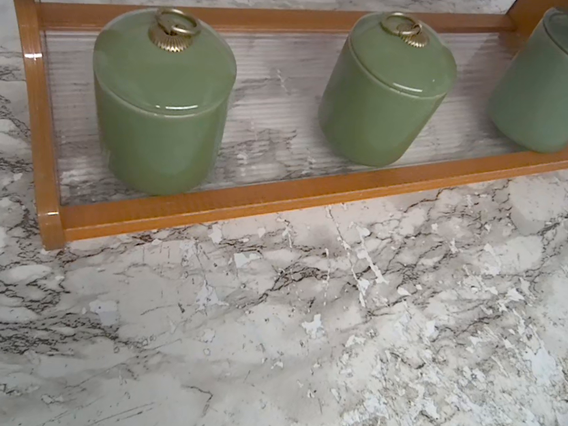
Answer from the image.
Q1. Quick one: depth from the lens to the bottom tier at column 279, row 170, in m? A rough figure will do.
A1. Its depth is about 0.34m.

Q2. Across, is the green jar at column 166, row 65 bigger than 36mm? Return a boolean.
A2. True

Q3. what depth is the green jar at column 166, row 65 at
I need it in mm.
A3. Roughly 227mm from the viewpoint.

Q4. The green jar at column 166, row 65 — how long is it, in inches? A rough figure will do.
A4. About 4in, I think.

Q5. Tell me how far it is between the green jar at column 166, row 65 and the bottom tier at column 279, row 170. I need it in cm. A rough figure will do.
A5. Somewhere around 13cm.

